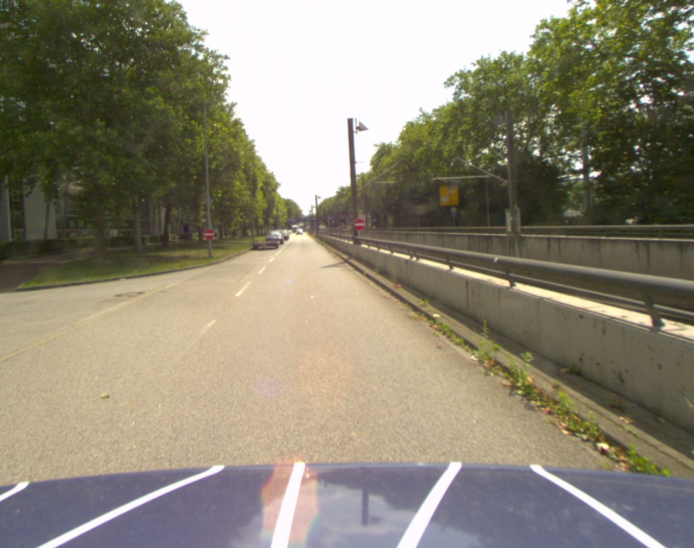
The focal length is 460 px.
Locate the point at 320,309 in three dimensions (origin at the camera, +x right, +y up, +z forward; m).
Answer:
(-0.62, -0.70, 9.60)

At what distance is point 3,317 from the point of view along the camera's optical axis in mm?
10179

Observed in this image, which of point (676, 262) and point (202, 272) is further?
point (202, 272)

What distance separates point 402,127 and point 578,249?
6381 cm

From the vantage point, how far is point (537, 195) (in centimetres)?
4389

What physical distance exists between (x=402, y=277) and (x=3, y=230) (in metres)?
49.6

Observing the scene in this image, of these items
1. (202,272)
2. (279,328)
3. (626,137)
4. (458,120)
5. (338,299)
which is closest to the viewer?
(279,328)

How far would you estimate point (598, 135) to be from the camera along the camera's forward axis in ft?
106

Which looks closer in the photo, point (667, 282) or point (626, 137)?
point (667, 282)

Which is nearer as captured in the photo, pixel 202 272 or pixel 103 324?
pixel 103 324

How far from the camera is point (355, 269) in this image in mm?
17761

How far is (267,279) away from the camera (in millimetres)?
15458

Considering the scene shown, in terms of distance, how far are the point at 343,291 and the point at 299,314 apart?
10.8ft

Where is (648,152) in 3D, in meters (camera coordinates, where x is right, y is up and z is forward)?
(18.59, 7.71, 30.45)

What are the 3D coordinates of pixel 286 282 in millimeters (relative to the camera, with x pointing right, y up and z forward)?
(-1999, -248, 14495)

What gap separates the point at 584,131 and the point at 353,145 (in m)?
22.5

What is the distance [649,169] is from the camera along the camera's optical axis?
28877mm

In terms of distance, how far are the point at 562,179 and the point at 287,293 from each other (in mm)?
41327

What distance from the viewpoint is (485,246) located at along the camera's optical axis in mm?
27094

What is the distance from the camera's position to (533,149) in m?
44.3

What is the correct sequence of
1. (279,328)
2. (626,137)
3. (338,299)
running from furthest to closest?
(626,137), (338,299), (279,328)

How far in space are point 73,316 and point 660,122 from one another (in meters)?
35.3

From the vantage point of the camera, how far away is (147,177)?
2080 centimetres
